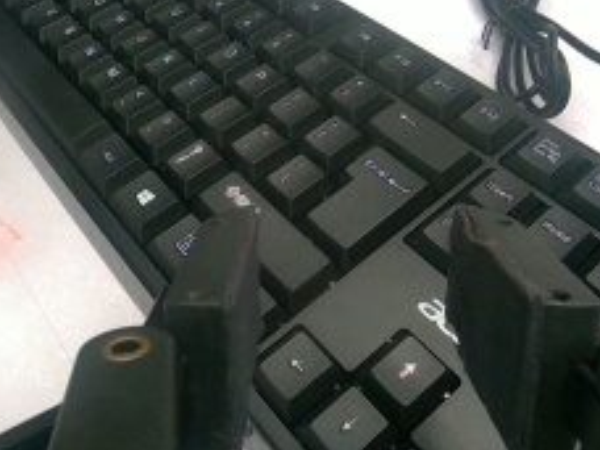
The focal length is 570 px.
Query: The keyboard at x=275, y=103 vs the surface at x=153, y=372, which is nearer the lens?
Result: surface at x=153, y=372
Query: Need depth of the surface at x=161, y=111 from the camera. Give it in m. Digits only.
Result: 0.197
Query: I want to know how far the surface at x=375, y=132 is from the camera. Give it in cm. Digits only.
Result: 18.2
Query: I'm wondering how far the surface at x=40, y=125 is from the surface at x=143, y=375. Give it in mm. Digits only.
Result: 170
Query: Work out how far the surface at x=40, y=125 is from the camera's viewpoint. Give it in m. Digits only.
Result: 0.207
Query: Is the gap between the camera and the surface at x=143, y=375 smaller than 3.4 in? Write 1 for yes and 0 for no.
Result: 1
